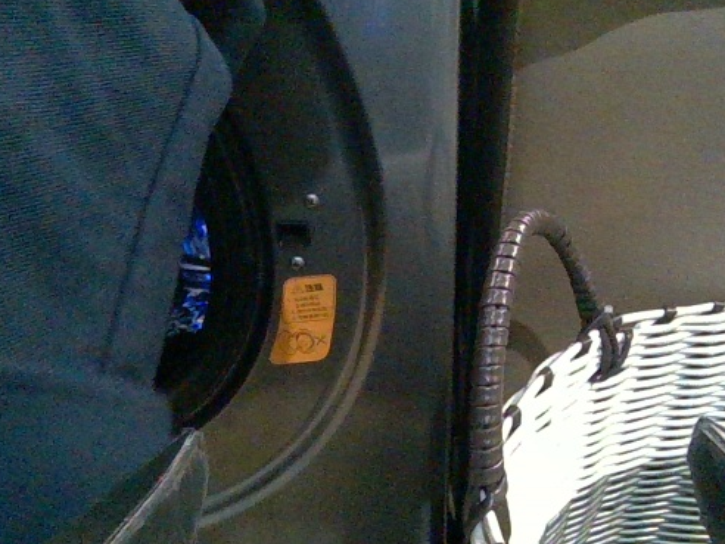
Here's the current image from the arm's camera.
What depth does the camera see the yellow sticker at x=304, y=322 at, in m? Somewhere near 0.355 meters.
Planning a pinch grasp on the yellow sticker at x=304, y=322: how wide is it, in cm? Probably around 3.4 centimeters.
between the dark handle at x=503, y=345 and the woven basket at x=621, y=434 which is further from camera The woven basket is the farther one.
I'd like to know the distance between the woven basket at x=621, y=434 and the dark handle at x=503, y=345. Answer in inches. Just about 8.0 inches.
